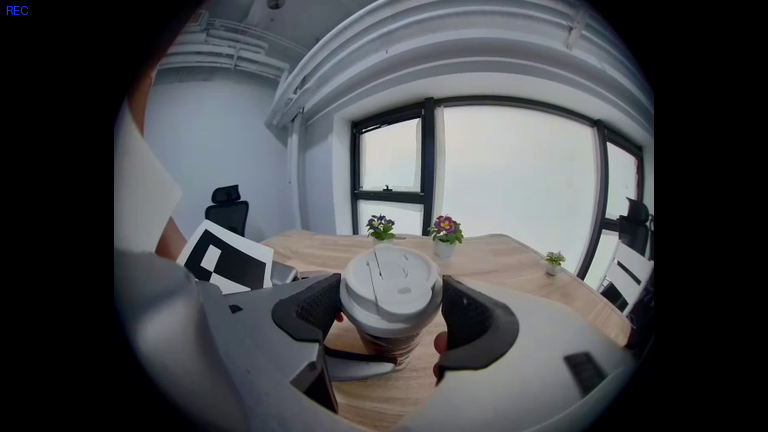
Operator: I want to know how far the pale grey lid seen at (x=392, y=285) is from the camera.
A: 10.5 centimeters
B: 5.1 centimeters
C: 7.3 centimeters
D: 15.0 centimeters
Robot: C
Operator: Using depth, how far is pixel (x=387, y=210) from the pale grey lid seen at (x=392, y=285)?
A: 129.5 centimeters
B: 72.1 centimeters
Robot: A
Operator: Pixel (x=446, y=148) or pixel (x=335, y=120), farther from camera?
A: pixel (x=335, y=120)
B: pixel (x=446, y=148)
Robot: A
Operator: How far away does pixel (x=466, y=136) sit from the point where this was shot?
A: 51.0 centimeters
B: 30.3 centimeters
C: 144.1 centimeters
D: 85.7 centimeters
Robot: D
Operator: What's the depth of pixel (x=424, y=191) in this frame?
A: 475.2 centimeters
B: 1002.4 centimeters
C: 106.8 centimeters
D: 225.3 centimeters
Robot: C
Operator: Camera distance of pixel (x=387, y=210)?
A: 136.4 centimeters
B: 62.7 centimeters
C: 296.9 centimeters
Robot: A
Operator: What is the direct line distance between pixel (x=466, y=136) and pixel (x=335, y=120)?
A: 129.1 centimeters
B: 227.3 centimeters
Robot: A
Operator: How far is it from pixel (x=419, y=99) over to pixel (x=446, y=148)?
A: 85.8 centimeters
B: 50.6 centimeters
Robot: B
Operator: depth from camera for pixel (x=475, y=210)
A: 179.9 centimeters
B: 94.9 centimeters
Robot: B
